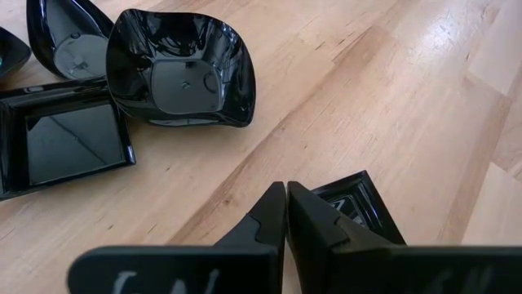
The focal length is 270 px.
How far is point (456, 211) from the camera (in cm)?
17.6
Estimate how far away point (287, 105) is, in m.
0.190
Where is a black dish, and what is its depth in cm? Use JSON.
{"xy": [182, 80], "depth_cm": 18.0}
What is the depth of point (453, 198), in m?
0.181
